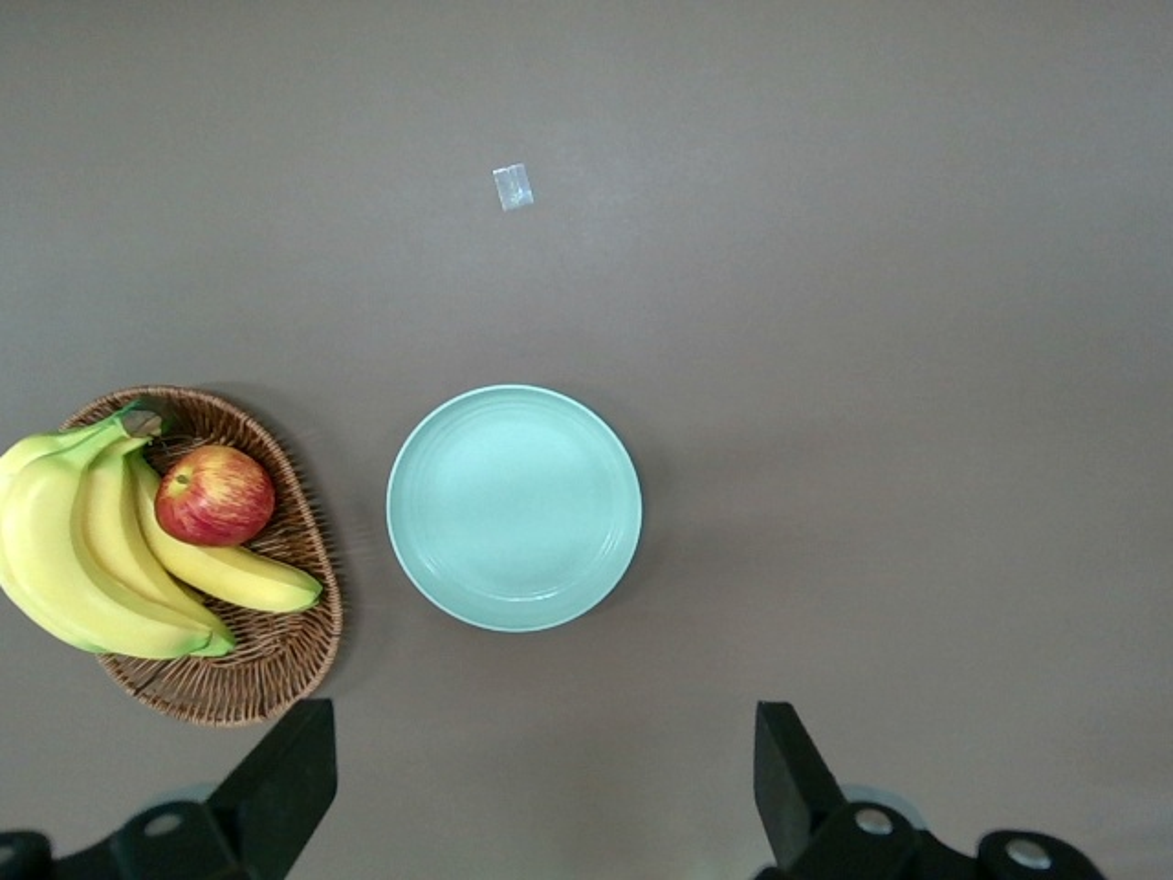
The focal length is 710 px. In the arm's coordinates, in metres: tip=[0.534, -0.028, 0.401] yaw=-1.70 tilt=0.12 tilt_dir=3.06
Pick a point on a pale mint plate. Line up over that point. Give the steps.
Pale mint plate: pixel (515, 508)
Spot straight below the gripper: (575, 422)
Error right in the image ≈ -0.050 m
Error up in the image ≈ -0.071 m
Image right, in the arm's axes = (cos(yaw), sin(yaw)) = (cos(-1.70), sin(-1.70)) = (-0.129, -0.992)
Image up, in the arm's axes = (-sin(yaw), cos(yaw)) = (0.992, -0.129)
Move = error right × image right + error up × image up = -0.050 × (-0.129, -0.992) + (-0.071) × (0.992, -0.129) = (-0.064, 0.059) m
Target = tip + move = (0.534, -0.028) + (-0.064, 0.059) = (0.470, 0.031) m
Distance to move = √((-0.064)² + 0.059²) = 0.087 m
Already lined up (within 0.02 m)? 0.087 ≥ 0.02, so no
